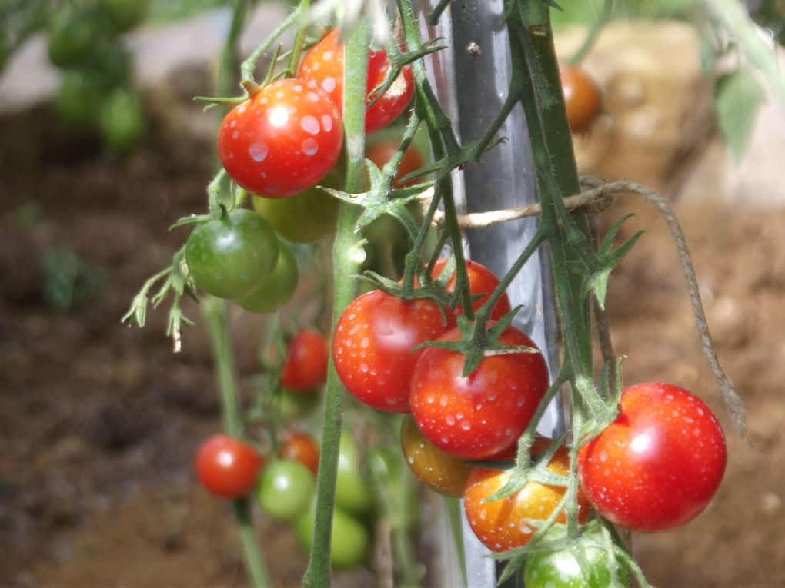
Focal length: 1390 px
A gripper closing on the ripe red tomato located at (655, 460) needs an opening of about 3.3 centimetres.
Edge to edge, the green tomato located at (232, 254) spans 2.4 centimetres.
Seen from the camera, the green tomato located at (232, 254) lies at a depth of 34.7 centimetres.
